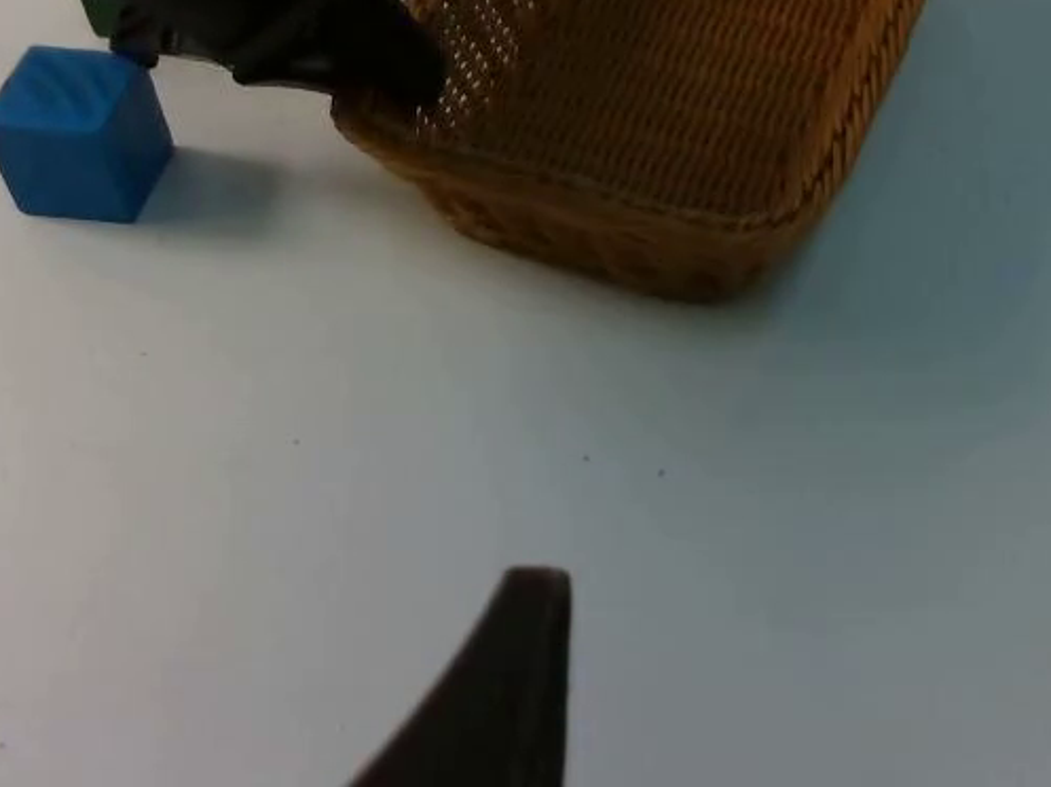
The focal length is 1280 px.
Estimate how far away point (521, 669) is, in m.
0.095
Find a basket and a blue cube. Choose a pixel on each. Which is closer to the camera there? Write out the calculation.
Basket: pixel (673, 13), depth: about 62.1 cm
Blue cube: pixel (77, 130), depth: about 50.0 cm
Compare the depths: 50.0 < 62.1
Closer: blue cube
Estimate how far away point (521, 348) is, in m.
0.494
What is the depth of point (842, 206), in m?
0.544
